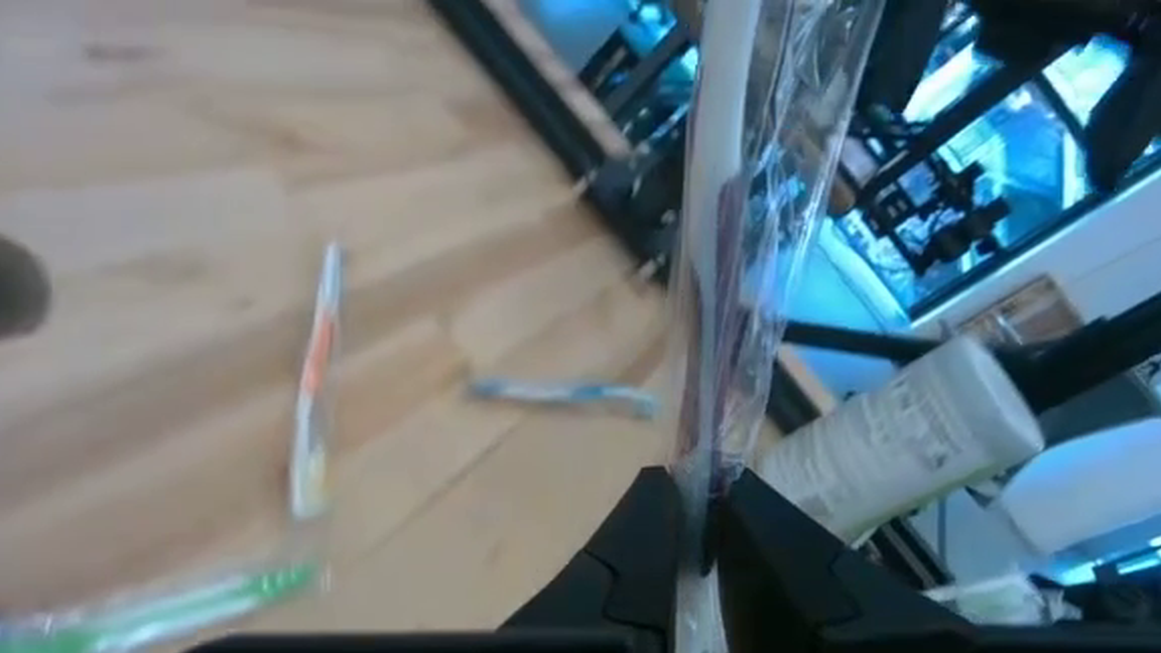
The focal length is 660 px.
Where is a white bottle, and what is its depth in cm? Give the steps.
Location: (936, 432)
Edges: (866, 394), (928, 498)
Apparent size = sqrt((928 - 866)^2 + (498 - 394)^2) = 121 px
Real size: about 9.3 cm
Depth = focal length * real size / apparent size = 660 * 9.3 / 121 = 50.7 cm
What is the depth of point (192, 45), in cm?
40.1
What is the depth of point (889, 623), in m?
0.06
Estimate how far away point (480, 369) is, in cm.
42.6
